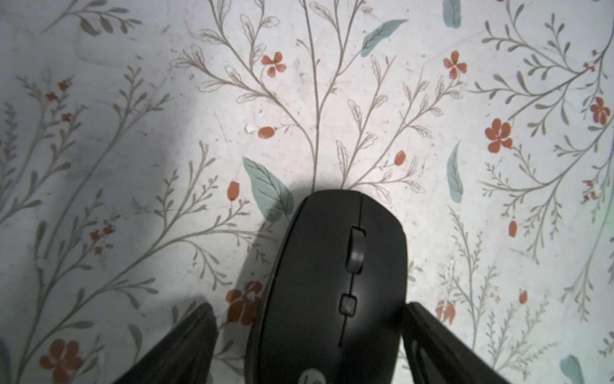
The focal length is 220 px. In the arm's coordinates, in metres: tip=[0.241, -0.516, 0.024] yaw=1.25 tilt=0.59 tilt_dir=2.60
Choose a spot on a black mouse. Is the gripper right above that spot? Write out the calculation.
Black mouse: at (332, 265)
Spot straight below the gripper: (306, 313)
Gap right in the image: about 0.007 m
Gap up in the image: about 0.022 m
Image right, in the arm's axes = (cos(yaw), sin(yaw)) = (cos(1.25), sin(1.25)) = (0.315, 0.949)
Image up, in the arm's axes = (-sin(yaw), cos(yaw)) = (-0.949, 0.315)
Move = gap right * image right + gap up * image up = 0.007 * (0.315, 0.949) + 0.022 * (-0.949, 0.315) = (-0.019, 0.014) m
New position = tip + move = (0.241, -0.516) + (-0.019, 0.014) = (0.222, -0.502) m
Length of the move = sqrt((-0.019)^2 + 0.014^2) = 0.024 m
Lined up (within 0.02 m)? 0.024 >= 0.02, so no
